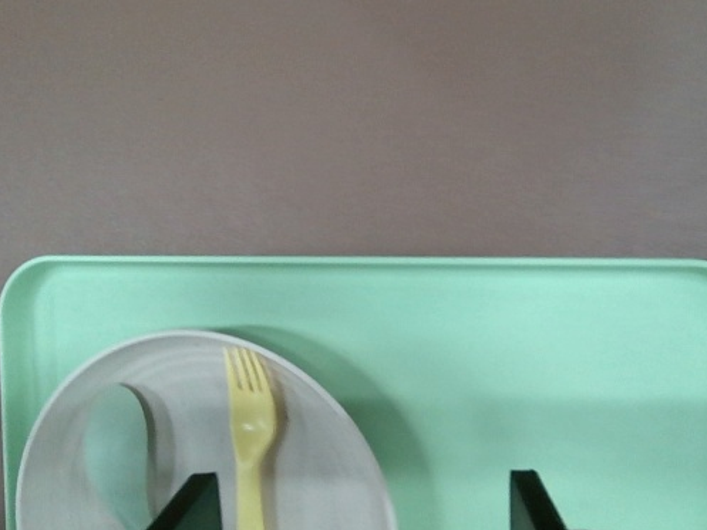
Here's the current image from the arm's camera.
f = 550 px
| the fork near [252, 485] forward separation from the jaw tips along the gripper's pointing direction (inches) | 4.0 |
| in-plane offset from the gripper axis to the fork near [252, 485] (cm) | left 6.1, down 5.0 |
